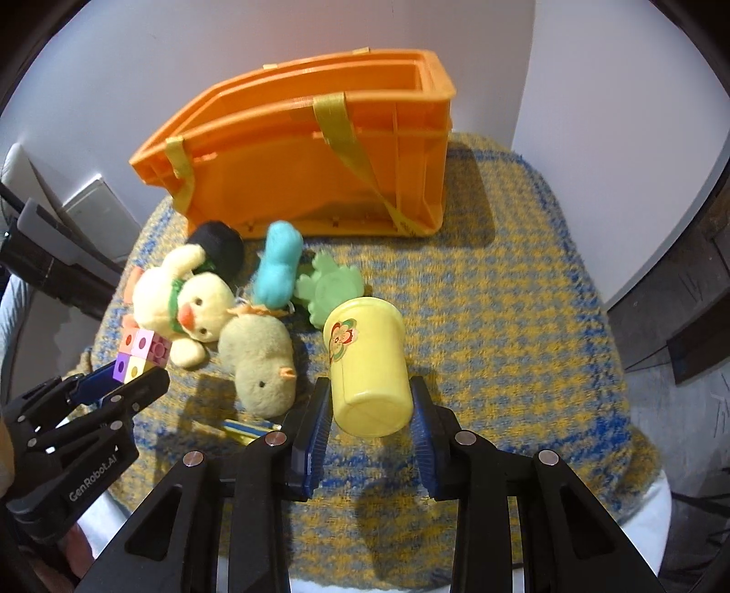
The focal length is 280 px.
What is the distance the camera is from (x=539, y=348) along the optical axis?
188mm

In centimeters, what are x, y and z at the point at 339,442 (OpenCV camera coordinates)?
(-2.3, 9.2, 17.5)

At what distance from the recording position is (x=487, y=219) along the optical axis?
0.836 feet

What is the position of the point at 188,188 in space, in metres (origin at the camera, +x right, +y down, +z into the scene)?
(-0.181, -0.116, 0.214)

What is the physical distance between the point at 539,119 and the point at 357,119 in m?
0.317

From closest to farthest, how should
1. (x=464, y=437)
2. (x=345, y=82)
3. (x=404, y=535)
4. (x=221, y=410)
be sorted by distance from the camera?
(x=464, y=437) < (x=404, y=535) < (x=221, y=410) < (x=345, y=82)

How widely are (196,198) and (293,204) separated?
0.350 feet

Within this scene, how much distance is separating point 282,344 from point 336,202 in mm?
141

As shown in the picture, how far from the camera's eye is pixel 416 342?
207 millimetres

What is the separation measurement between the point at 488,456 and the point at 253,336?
161mm

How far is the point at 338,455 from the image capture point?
0.558 feet

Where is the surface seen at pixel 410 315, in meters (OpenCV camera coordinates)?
(0.030, 0.006, 0.219)

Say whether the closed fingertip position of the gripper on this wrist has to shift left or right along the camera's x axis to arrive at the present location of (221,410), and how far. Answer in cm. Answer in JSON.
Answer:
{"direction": "left", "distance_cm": 11.9}

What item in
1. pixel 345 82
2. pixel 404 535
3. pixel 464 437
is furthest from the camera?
pixel 345 82

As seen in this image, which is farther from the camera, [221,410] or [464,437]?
[221,410]

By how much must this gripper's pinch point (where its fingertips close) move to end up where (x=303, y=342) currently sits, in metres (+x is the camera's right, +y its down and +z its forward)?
(-0.054, -0.010, 0.080)

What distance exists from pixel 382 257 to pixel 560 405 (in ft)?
0.631

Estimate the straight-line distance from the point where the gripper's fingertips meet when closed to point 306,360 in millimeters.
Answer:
89

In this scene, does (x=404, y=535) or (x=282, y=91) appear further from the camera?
(x=282, y=91)

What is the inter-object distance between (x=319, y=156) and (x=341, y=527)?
0.279 m

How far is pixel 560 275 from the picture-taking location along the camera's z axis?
21.4cm

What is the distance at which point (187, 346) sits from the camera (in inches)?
7.99

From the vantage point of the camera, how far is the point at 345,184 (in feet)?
0.760

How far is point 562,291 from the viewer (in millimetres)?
206

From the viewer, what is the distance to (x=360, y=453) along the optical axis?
169mm

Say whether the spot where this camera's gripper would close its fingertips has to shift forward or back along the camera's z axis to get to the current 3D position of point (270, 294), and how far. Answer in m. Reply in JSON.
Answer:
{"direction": "forward", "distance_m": 0.068}

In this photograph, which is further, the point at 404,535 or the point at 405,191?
the point at 405,191
